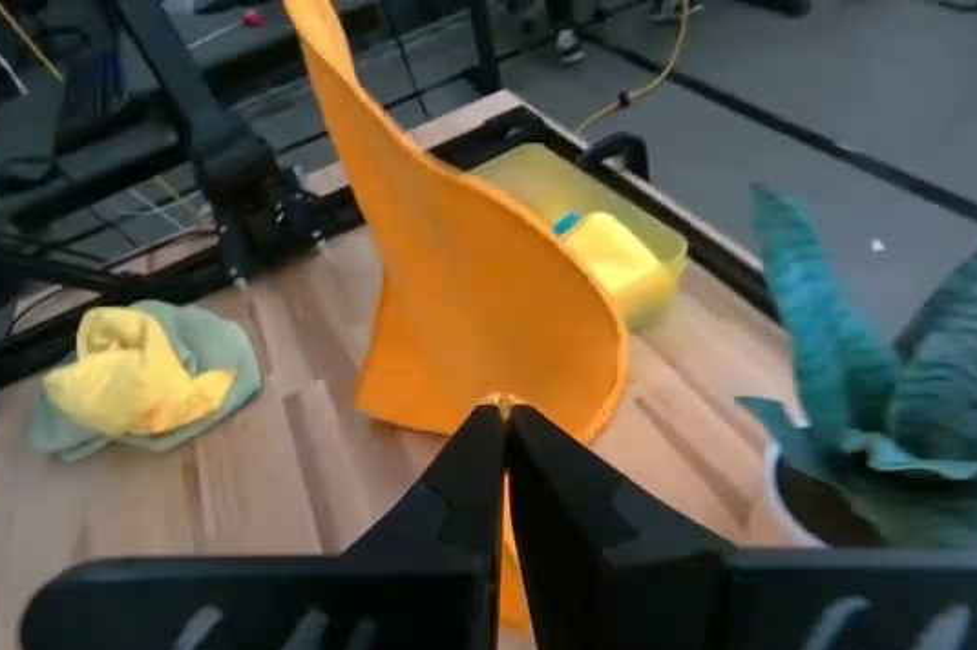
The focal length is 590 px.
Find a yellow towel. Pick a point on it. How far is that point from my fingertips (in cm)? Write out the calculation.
Where the fingertips would meet: at (509, 431), depth ≈ 10.9 cm
Yellow towel: at (126, 391), depth ≈ 52.1 cm
Ahead = object depth - fingertip depth = 52.1 - 10.9 = 41.2 cm
Right of the fingertips ≈ -29.9 cm
Down from the fingertips ≈ 3.5 cm
Distance = sqrt(ahead^2 + right^2 + down^2) = sqrt(41.2^2 + (-29.9)^2 + 3.5^2) = 51.0 cm
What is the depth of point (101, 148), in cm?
96.8
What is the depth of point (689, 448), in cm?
43.2
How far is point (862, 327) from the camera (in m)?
0.283
